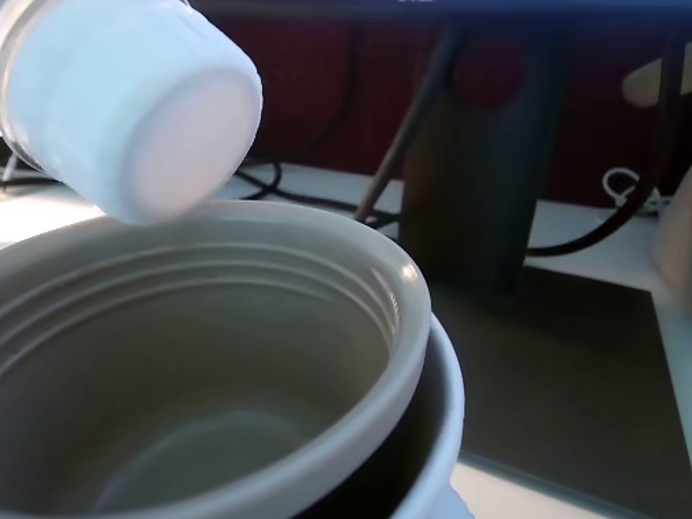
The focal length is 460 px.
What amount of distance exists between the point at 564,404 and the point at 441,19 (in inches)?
6.18

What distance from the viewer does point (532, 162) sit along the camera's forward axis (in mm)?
230

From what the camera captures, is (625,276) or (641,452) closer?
(641,452)

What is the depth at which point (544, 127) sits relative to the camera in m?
0.22

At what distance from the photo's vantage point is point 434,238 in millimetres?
263

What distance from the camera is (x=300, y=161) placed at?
1.689ft

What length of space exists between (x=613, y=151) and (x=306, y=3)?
0.32 m

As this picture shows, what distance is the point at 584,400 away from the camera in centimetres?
18.8

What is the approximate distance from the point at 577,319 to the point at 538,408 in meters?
0.08

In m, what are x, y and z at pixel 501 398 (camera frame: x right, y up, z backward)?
(0.064, -0.057, -0.188)

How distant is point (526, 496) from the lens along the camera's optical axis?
152 mm

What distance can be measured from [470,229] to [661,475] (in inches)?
5.41

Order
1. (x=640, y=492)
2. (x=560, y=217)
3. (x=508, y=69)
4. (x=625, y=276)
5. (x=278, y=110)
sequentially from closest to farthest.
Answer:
(x=640, y=492), (x=508, y=69), (x=625, y=276), (x=560, y=217), (x=278, y=110)

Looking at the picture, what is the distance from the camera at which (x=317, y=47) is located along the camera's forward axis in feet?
1.51

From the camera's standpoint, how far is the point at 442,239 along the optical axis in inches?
10.27

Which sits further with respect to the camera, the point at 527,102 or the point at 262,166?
the point at 262,166

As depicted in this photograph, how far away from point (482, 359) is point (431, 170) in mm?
103

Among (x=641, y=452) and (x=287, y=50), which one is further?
(x=287, y=50)

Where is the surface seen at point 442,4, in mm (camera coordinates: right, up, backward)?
(34, 89, -159)

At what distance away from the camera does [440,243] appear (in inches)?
10.34

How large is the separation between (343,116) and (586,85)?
225mm

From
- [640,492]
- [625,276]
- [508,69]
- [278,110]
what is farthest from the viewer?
[278,110]

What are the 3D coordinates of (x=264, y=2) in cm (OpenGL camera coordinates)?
(-3.4, 10.8, -19.3)
